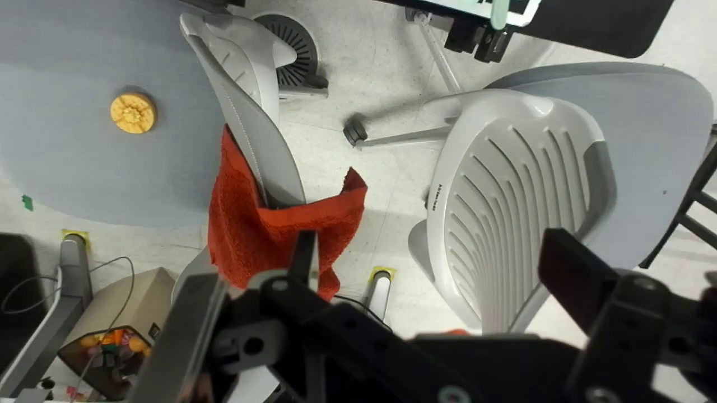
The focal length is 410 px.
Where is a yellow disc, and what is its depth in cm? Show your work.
Location: (133, 112)
Edges: (110, 113), (156, 113)
Size in the image = 156 - 110 = 46 px
True size: about 7.8 cm
Distance = focal length * true size / size in the image = 410 * 7.8 / 46 = 69.5 cm
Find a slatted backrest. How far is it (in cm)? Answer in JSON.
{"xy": [504, 195], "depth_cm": 57.8}
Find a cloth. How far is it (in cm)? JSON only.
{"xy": [280, 230], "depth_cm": 35.6}
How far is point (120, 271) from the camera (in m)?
1.48
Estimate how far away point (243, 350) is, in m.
0.10
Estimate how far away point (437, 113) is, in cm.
74.7
